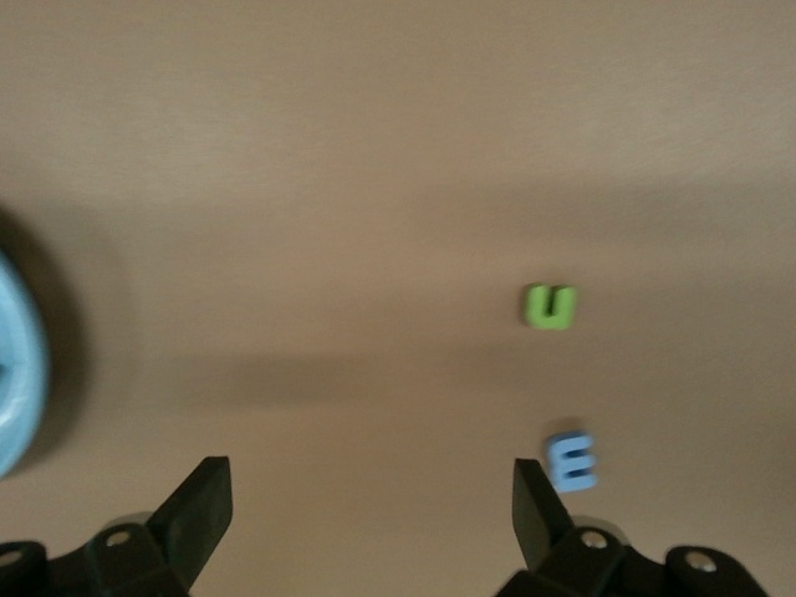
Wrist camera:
Prompt: Checking alignment with the blue plate seen at <23, 341>: does the arm go left or right?
Response: left

Prompt: Approach-axis distance from fingertips to the blue plate seen at <23, 341>, please. [centimeters] A rough figure will do. Just the number.
Response: 9

Prompt: In image space from the wrist cam, does the gripper go up or down toward the blue plate seen at <23, 341>?
Response: up

